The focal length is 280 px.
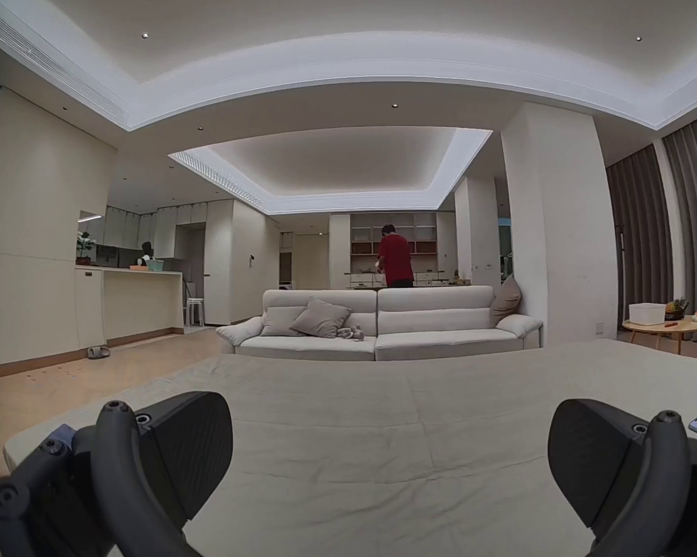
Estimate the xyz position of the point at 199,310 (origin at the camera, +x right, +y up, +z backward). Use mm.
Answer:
(-2774, -599, -4838)

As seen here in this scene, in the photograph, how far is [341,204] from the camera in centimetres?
581.5

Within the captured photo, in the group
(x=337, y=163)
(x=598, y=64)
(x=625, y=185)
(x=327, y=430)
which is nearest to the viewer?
(x=327, y=430)

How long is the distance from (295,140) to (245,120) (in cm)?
113.8

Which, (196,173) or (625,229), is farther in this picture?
(196,173)

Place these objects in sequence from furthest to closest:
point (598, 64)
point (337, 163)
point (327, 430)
point (337, 163)
point (598, 64)
point (327, 430)

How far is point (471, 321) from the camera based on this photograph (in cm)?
239.4

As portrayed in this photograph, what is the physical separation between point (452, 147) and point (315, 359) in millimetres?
3229

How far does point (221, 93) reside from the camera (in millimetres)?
2015

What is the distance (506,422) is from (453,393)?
23.7 centimetres

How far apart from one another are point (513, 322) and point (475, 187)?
8.098ft

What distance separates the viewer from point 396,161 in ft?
13.404

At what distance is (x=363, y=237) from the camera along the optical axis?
20.073 feet

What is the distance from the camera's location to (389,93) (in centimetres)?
197.2

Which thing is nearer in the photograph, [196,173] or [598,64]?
[598,64]

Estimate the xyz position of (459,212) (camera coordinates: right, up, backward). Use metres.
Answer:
(1.755, 1.057, -4.172)

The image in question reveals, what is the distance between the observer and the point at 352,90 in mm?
1954

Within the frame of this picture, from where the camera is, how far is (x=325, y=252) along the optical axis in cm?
719.3

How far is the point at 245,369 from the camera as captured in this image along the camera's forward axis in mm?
1092

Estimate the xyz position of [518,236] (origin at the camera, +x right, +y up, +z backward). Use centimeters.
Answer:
(152.2, 37.5, -221.0)

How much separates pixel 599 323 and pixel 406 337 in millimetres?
1669

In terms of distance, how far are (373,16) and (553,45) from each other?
5.309 ft
